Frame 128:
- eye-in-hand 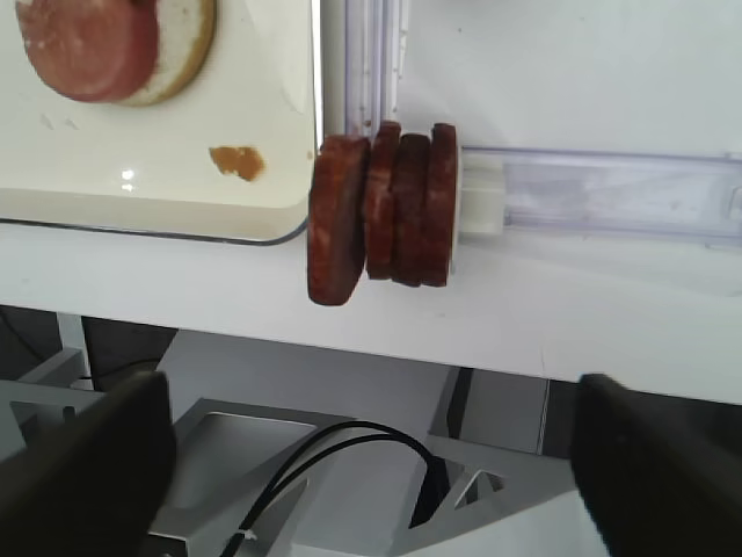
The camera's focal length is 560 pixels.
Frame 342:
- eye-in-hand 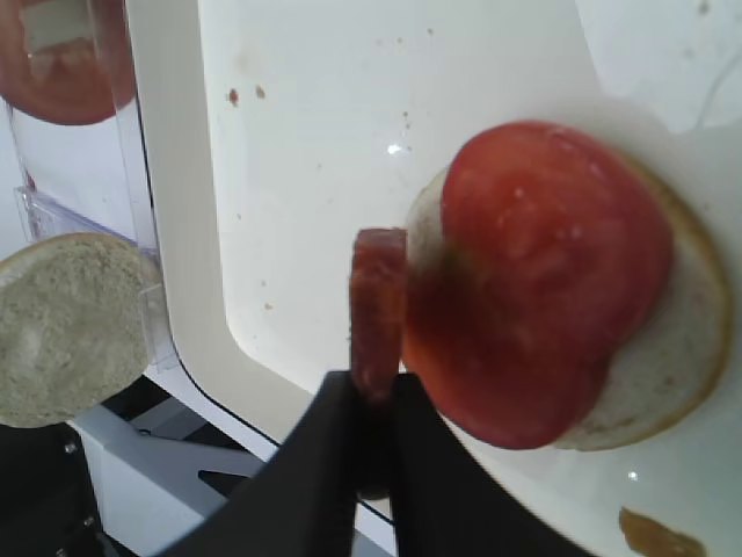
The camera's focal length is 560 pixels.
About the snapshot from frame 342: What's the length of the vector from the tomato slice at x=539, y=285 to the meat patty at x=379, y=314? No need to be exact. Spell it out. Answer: Four centimetres.
